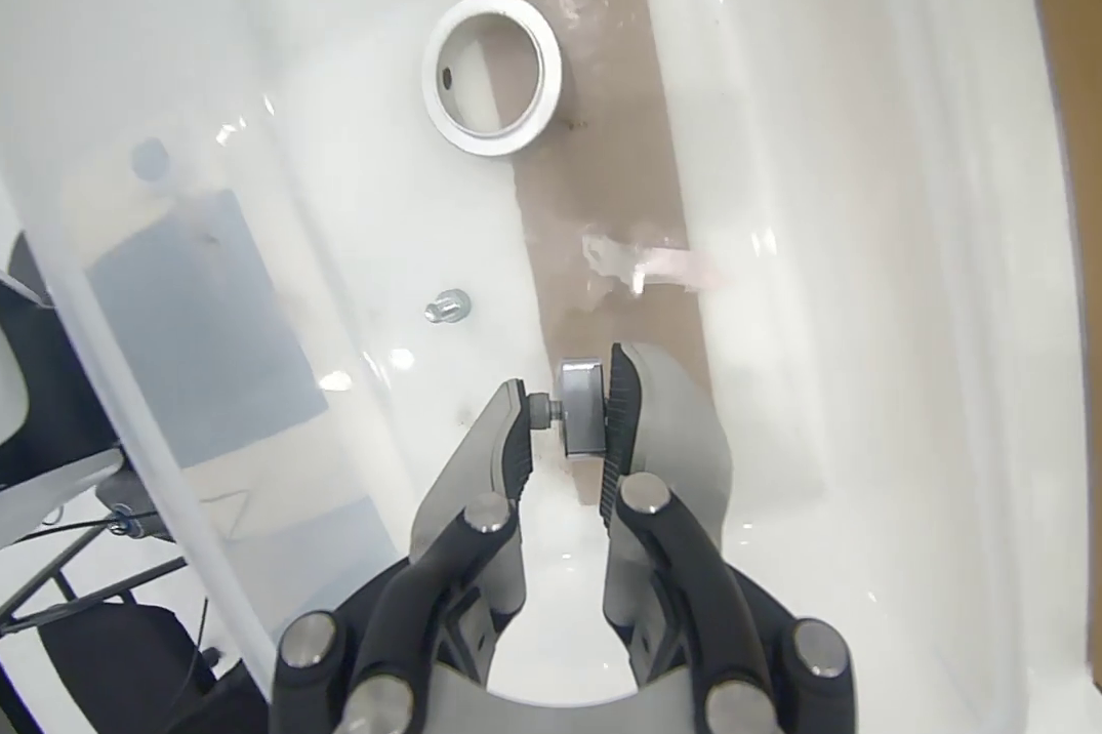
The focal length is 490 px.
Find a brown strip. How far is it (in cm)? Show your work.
Location: (600, 173)
Edges: (514, 167), (670, 136)
Size in the image = sqrt((670 - 514)**2 + (167 - 136)**2) = 159 px
Physical size ~ 5.6 cm
Depth = focal length * physical size / size in the image = 490 * 5.6 / 159 = 17.3 cm
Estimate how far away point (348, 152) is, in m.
0.190
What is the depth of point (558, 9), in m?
0.163
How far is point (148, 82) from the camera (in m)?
0.195
